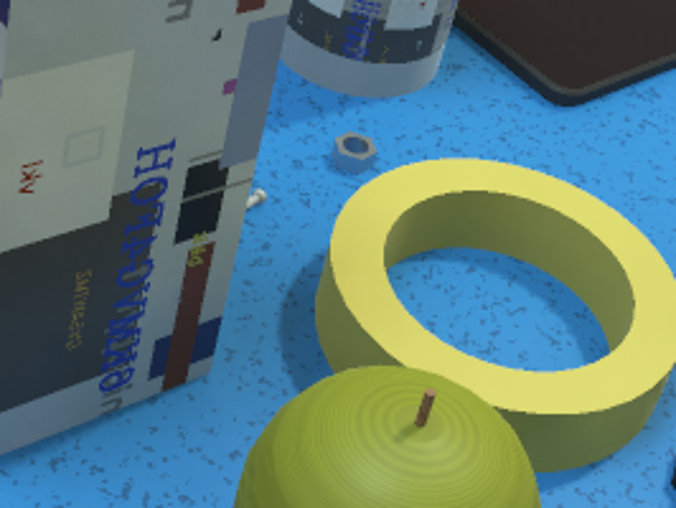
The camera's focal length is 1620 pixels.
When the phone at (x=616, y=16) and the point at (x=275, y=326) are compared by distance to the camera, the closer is the point at (x=275, y=326).
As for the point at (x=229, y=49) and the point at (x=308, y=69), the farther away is the point at (x=308, y=69).
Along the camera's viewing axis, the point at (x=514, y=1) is 61.9 centimeters out.
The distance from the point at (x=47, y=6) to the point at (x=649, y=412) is 22.4 centimeters.
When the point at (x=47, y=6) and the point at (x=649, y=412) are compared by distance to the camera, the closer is the point at (x=47, y=6).
